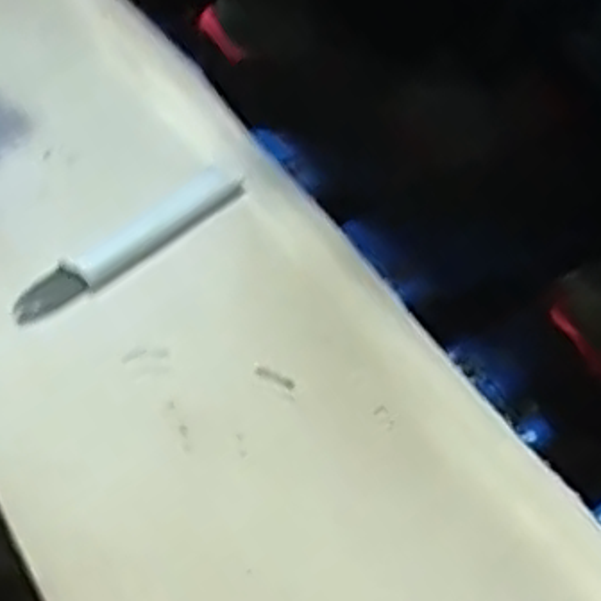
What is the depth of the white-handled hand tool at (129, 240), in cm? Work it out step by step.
Edges: (13, 318), (238, 178)
Physical span across the view ≈ 15.8 cm
Span in pixels = sqrt((238 - 13)^2 + (318 - 178)^2) = 265 px
Focal length ≈ 1090 px
Depth = focal length * physical span / span in pixels = 1090 * 15.8 / 265 = 65.0 cm
